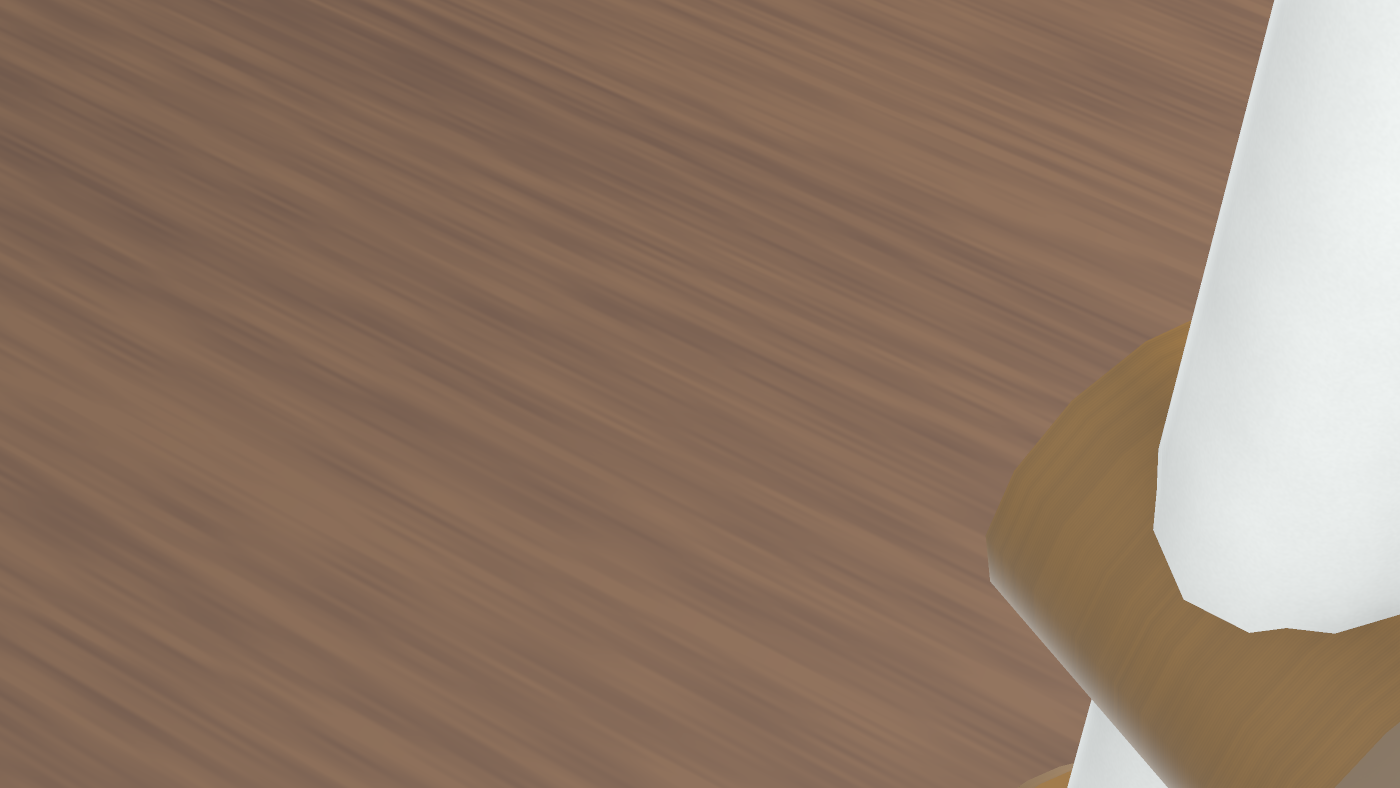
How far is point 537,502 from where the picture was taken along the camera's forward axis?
65.1 centimetres

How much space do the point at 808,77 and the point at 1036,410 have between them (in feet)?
0.498

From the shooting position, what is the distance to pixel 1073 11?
796mm

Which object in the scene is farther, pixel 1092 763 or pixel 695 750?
pixel 695 750

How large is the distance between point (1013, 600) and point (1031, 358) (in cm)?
24.6

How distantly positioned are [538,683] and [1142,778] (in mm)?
204

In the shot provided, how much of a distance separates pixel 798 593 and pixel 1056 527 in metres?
0.209

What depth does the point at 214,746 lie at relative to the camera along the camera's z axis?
59.7cm

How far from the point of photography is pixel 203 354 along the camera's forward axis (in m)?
0.683

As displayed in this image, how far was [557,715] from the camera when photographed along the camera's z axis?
606 millimetres

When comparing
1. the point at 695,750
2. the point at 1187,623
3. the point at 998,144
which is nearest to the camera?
the point at 1187,623

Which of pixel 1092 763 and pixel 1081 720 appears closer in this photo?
pixel 1092 763

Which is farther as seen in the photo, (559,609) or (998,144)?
(998,144)

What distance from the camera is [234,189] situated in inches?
28.64

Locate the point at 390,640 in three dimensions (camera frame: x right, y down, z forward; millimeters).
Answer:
(-80, 63, 620)

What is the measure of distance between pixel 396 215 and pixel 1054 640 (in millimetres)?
334

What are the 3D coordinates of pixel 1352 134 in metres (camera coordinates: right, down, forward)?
(0.088, -0.035, 0.326)

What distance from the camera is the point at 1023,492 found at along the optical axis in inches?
17.16

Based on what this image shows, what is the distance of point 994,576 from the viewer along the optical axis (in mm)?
457

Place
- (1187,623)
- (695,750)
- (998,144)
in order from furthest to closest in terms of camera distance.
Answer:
(998,144), (695,750), (1187,623)

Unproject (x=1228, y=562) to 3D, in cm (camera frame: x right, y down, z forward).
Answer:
(8.7, 2.8, 39.7)

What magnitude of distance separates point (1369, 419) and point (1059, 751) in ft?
0.856

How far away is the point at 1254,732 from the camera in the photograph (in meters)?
0.400
